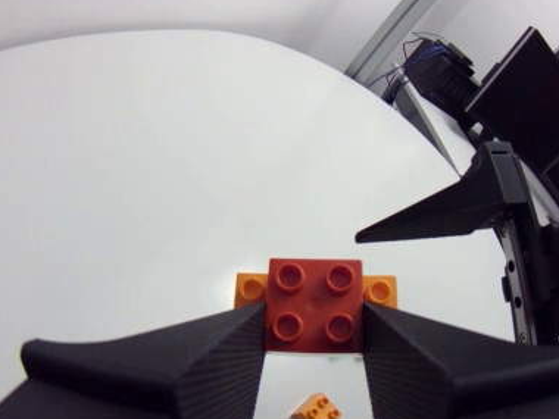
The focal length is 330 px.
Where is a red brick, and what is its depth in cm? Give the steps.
Position in the image: (314, 303)
Opposite edges: (314, 259), (314, 352)
Size in the image = 352 − 259 = 93 px
Actual size ≈ 3.1 cm
Distance = focal length × actual size / size in the image = 330 × 3.1 / 93 = 11.0 cm
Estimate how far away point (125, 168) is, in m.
0.329
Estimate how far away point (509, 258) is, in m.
0.156
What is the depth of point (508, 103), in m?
1.042
